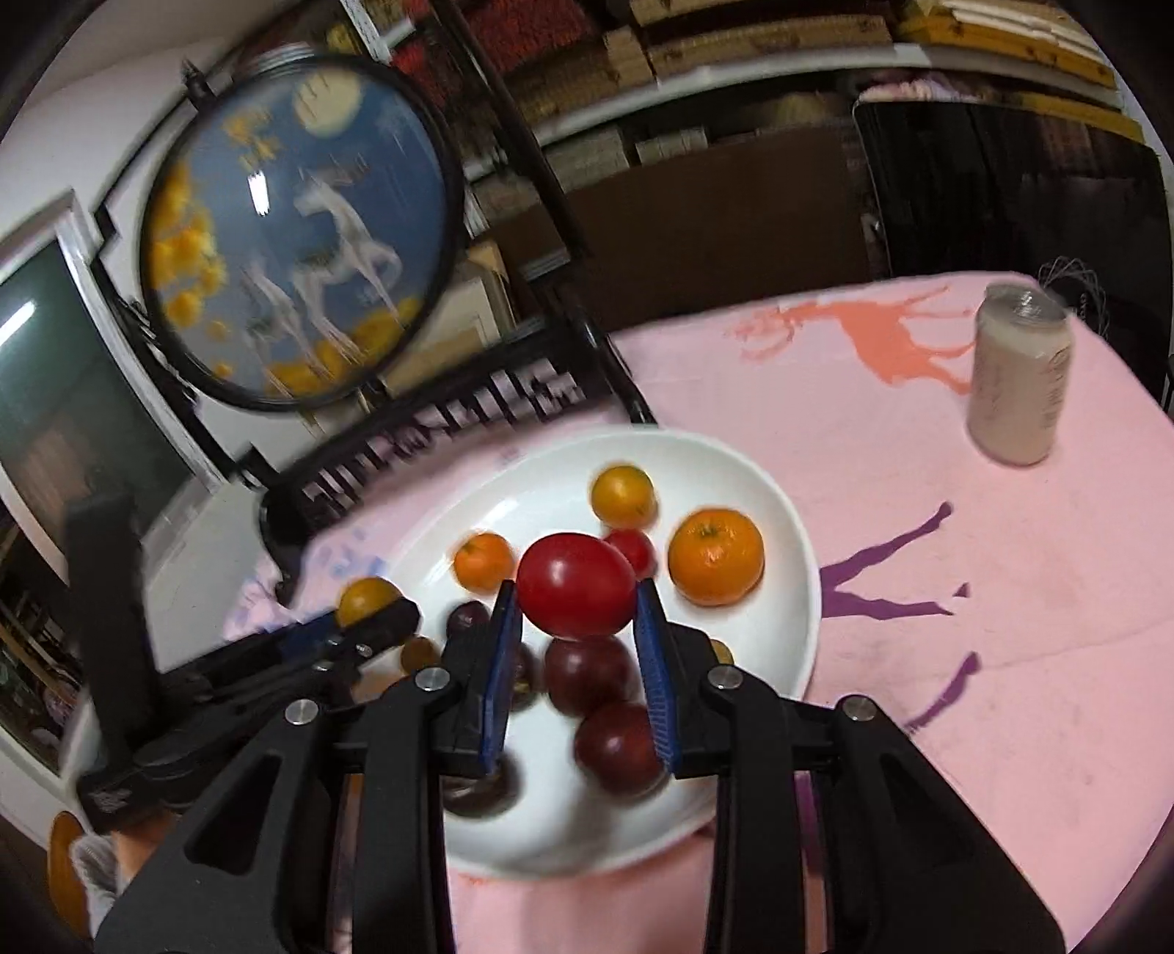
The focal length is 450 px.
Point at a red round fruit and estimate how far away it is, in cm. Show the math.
Location: (577, 588)
Edges: (516, 585), (635, 585)
Size in the image = 635 - 516 = 119 px
True size ~ 3.2 cm
Distance from the camera = focal length * true size / size in the image = 450 * 3.2 / 119 = 12.1 cm
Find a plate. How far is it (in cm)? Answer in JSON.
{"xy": [564, 826], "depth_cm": 14.3}
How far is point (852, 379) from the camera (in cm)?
27.7
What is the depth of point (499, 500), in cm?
30.5
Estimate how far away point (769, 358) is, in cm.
33.4
